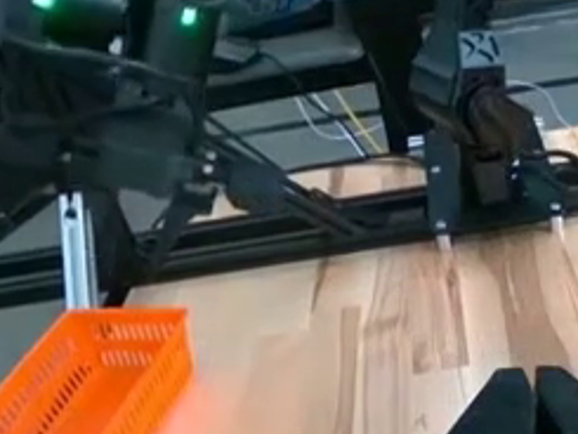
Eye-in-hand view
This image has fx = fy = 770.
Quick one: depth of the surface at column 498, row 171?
The camera is 69.2 centimetres from the surface at column 498, row 171.

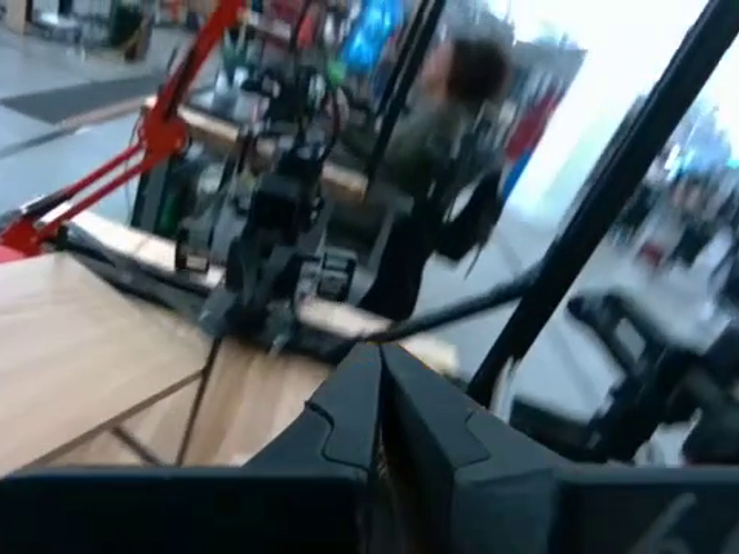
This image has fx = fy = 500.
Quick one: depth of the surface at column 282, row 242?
The camera is 51.3 centimetres from the surface at column 282, row 242.

